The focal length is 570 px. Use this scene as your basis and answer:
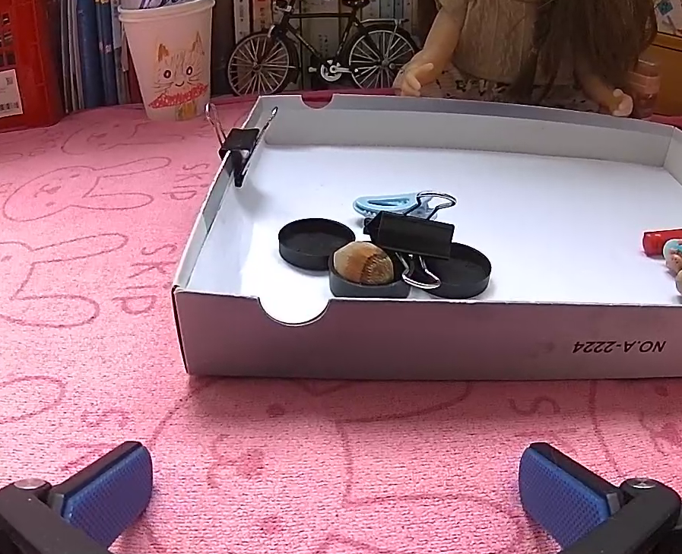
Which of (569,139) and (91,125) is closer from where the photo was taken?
(569,139)

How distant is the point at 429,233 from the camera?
231 mm

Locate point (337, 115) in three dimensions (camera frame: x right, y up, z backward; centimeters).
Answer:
(-0.3, 10.7, -36.6)

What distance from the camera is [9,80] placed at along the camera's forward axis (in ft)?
1.415

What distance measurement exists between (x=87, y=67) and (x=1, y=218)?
231mm

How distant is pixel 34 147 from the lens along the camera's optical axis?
1.330ft

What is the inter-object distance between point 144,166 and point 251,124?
0.084 m

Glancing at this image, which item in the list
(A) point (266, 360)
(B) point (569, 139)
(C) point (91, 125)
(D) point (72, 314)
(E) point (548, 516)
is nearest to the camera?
(E) point (548, 516)

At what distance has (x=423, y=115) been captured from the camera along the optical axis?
0.364 metres

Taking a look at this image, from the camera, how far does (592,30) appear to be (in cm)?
36.2

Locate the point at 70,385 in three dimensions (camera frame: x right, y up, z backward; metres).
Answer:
(-0.096, -0.037, -0.183)

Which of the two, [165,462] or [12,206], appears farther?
[12,206]

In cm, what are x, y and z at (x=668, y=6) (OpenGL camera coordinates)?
(32.1, 27.3, -44.7)

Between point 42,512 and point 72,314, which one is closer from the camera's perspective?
point 42,512

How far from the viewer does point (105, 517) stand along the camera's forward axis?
0.111 meters

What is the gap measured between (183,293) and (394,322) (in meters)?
0.065

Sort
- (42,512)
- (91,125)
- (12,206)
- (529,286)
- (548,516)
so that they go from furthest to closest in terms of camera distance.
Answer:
(91,125) > (12,206) > (529,286) > (548,516) > (42,512)

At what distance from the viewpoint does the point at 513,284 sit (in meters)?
0.239

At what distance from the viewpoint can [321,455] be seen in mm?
163

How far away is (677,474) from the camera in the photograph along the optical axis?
0.503ft

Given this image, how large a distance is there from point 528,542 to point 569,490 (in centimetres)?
3.8

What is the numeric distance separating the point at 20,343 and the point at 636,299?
0.874ft
